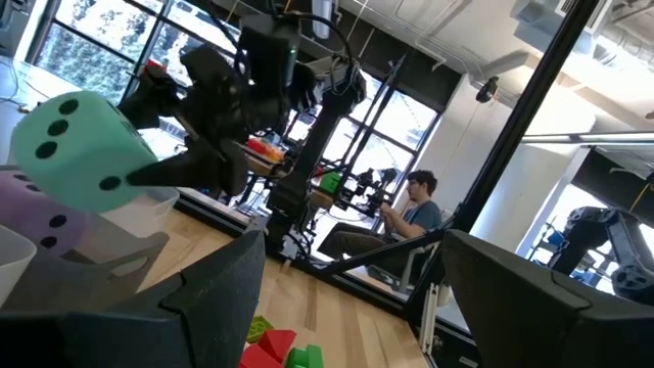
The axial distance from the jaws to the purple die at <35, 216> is 21 centimeters.
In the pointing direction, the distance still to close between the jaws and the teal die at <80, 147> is 16 centimeters.
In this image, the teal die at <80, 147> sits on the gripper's left.
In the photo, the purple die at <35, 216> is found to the left of the gripper.
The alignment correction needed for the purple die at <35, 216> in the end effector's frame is 31 centimeters left and 9 centimeters down.
